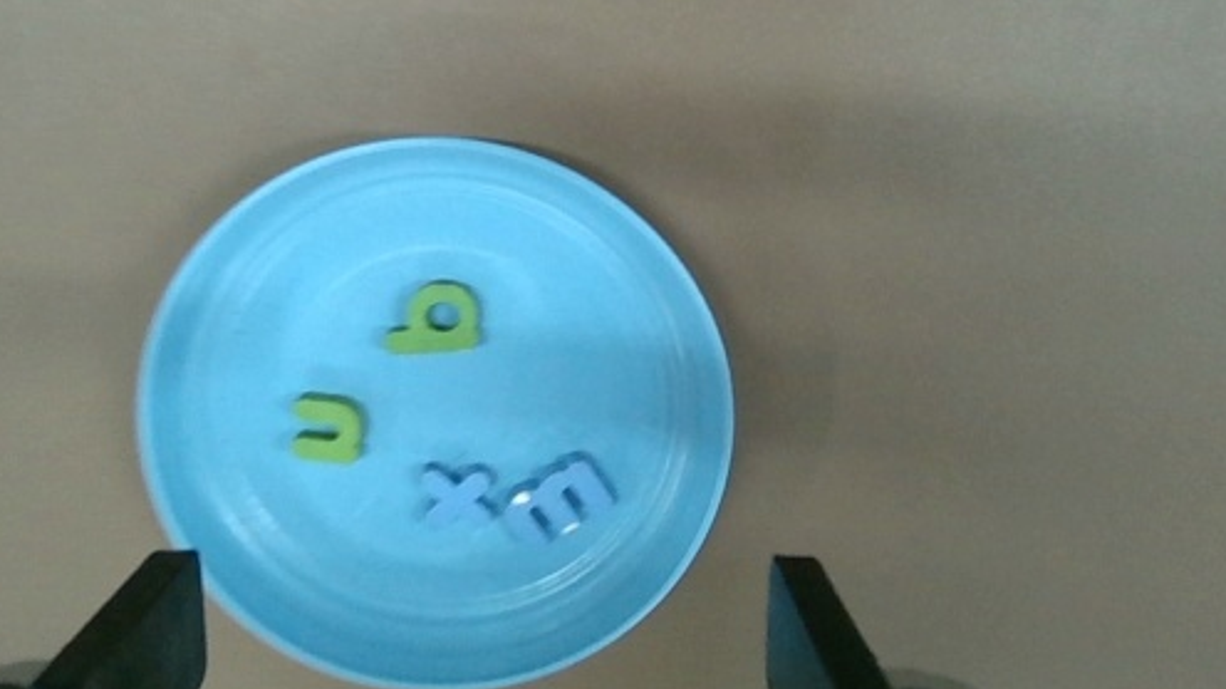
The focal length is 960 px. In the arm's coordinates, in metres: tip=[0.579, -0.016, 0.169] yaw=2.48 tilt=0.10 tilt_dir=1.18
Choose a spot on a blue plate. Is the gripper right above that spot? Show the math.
Blue plate: pixel (434, 373)
Where the gripper would land: (503, 331)
Offset right in the picture ≈ -0.024 m
Offset up in the picture ≈ -0.015 m
Picture right, in the arm's axes = (cos(yaw), sin(yaw)) = (cos(2.48), sin(2.48)) = (-0.789, 0.614)
Picture up, in the arm's axes = (-sin(yaw), cos(yaw)) = (-0.614, -0.789)
Move = offset right * picture right + offset up * picture up = -0.024 * (-0.789, 0.614) + (-0.015) * (-0.614, -0.789) = (0.028, -0.003) m
Target = tip + move = (0.579, -0.016) + (0.028, -0.003) = (0.607, -0.019) m
Distance to move = sqrt(0.028^2 + (-0.003)^2) = 0.028 m
Lined up (within 0.02 m)? 0.028 >= 0.02, so no
